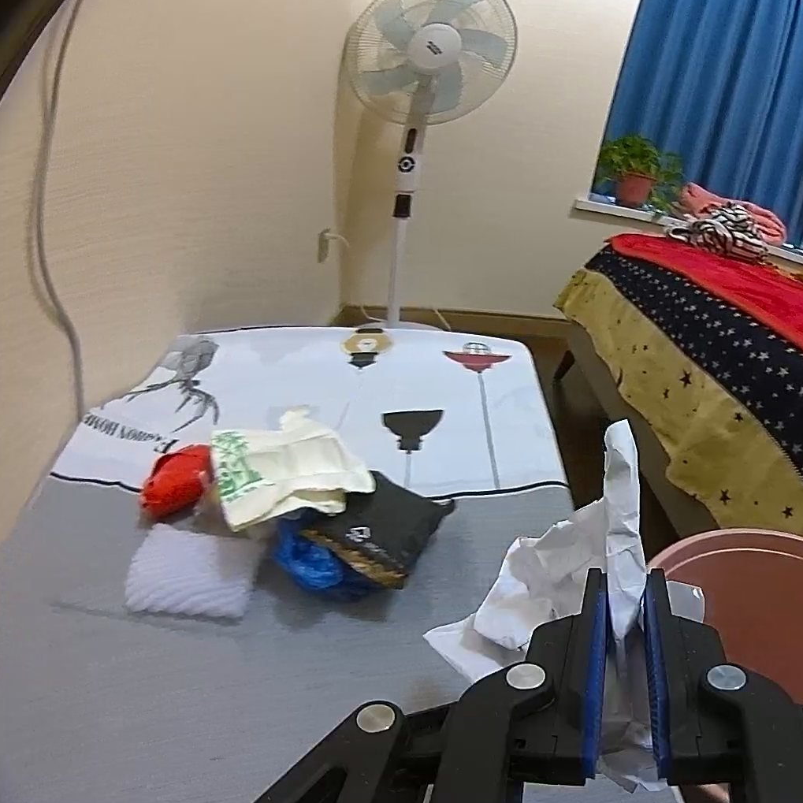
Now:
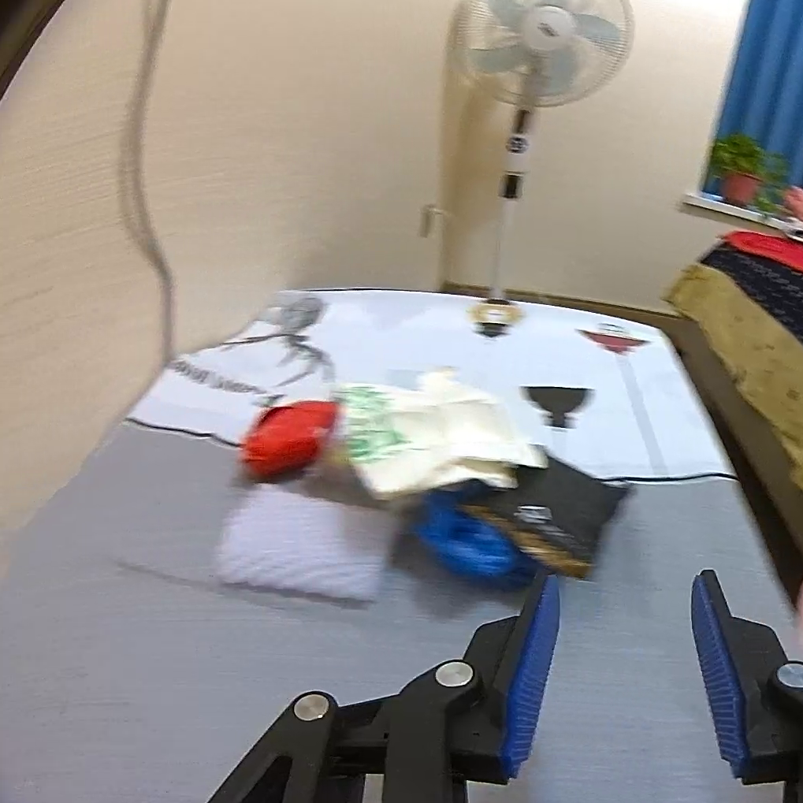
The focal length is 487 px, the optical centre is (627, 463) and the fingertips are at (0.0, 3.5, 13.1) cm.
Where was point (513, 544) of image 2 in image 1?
[341, 561]
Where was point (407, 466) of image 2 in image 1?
[257, 501]
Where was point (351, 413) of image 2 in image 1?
[219, 457]
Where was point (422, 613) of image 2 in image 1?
[281, 625]
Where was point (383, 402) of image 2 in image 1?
[242, 446]
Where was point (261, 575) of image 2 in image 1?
[158, 603]
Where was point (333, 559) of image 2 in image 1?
[212, 584]
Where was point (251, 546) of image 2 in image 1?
[151, 578]
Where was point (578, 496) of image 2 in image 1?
[410, 515]
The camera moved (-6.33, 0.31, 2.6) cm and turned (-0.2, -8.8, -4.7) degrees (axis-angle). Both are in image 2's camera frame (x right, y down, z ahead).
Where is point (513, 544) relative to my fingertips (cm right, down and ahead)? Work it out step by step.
In image 1: (341, 561)
Lens distortion: too large to triangulate
Estimated depth ≈ 20.2 cm
Right of the camera ≈ -4.9 cm
Down from the camera ≈ 3.5 cm
Offset = (right, down, depth) - fingertips = (-4.9, 3.5, 20.2) - (0.0, 3.5, 13.1) = (-4.9, 0.0, 7.1) cm
Would the fingertips close on that exact spot? no
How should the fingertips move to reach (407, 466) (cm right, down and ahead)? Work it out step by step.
In image 1: (257, 501)
Lens distortion: too large to triangulate
Estimated depth ≈ 19.9 cm
Right of the camera ≈ -9.7 cm
Down from the camera ≈ 0.1 cm
Offset = (right, down, depth) - fingertips = (-9.7, 0.1, 19.9) - (0.0, 3.5, 13.1) = (-9.7, -3.4, 6.8) cm
Would the fingertips close on that exact spot? no
